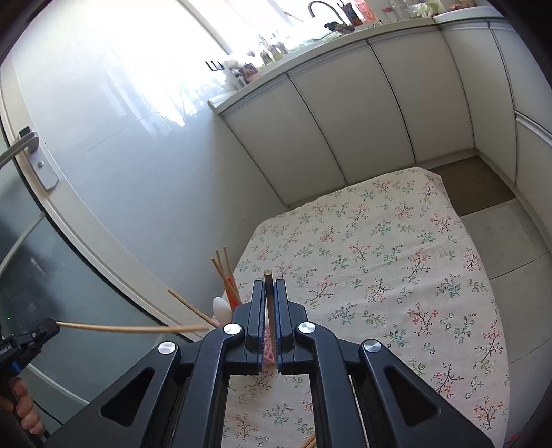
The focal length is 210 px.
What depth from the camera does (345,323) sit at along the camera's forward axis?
13.21 inches

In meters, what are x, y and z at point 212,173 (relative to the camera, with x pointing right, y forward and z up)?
(-0.237, 0.828, 0.244)

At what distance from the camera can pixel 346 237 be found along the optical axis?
0.490 metres

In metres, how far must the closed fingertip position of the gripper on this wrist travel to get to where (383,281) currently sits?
0.313

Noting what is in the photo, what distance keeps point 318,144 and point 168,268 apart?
84.9 centimetres

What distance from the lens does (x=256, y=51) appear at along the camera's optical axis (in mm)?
1088

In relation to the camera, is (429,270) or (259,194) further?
(259,194)

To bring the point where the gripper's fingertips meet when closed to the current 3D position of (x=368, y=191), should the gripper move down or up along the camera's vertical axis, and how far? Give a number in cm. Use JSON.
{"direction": "up", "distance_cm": 15.3}

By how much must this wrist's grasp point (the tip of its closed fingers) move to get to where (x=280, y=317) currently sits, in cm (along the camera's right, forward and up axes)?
(0.4, -3.8, -0.2)

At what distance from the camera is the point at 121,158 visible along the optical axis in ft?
1.647

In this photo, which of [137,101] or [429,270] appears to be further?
[137,101]

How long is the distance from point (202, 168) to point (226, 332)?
80.9 cm

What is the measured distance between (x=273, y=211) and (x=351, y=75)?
0.808 m

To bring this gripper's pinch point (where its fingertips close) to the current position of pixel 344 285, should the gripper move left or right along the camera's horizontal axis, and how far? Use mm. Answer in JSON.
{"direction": "right", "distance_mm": 150}

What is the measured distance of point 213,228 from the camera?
30.46 inches

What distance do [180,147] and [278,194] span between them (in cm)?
65.7

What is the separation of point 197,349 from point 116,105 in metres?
0.802

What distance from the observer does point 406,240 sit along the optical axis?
37.6 centimetres

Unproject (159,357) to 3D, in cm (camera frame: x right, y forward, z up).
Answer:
(-4.1, 6.1, -4.7)

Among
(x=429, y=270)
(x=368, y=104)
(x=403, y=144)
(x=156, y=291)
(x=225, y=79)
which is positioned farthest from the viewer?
(x=225, y=79)

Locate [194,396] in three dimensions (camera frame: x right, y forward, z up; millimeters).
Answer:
(-22, 46, -48)

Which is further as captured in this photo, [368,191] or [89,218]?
[368,191]

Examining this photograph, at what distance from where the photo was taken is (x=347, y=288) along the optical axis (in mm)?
392

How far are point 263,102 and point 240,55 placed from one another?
73.5cm

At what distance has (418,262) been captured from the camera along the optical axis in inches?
12.91

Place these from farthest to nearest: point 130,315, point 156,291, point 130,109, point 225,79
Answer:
point 225,79
point 130,109
point 156,291
point 130,315

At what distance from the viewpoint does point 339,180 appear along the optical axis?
105.4cm
